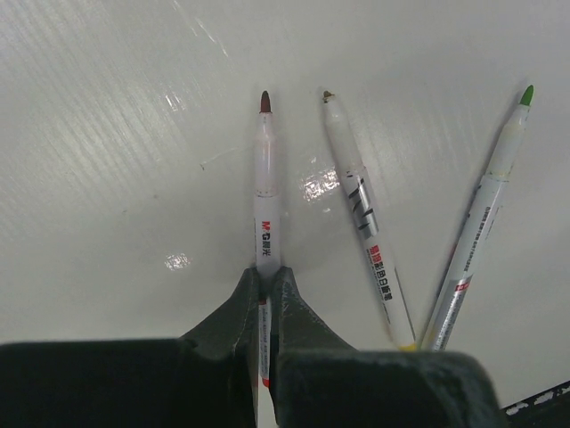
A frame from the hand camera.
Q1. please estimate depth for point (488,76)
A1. about 0.125 m

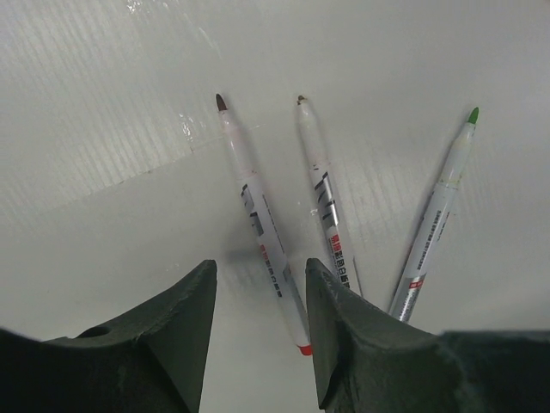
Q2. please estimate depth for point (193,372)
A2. about 0.102 m

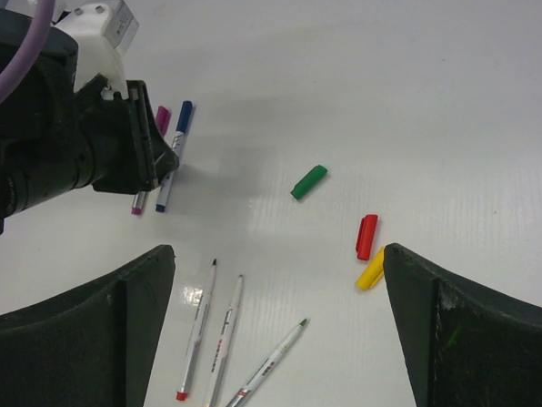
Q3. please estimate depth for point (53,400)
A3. about 0.072 m

